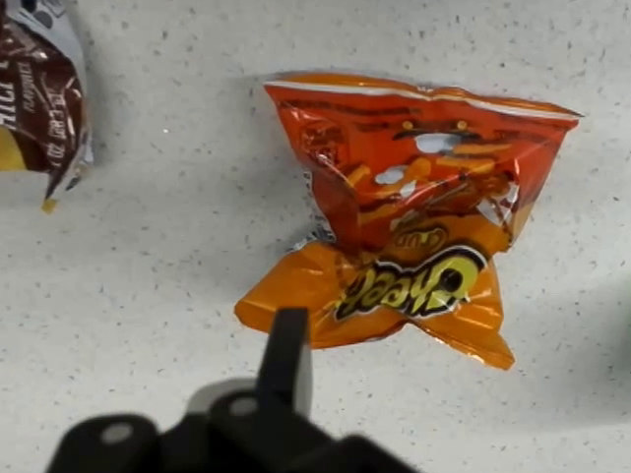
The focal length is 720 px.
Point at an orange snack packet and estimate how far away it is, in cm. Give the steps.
Position in the image: (425, 158)
Edges: (390, 334), (424, 88)
Apparent size = sqrt((424 - 390)^2 + (334 - 88)^2) = 248 px
True size: about 9.3 cm
Distance = focal length * true size / apparent size = 720 * 9.3 / 248 = 27.0 cm
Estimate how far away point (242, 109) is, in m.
0.275
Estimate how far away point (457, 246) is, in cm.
25.6
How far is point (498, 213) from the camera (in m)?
0.254
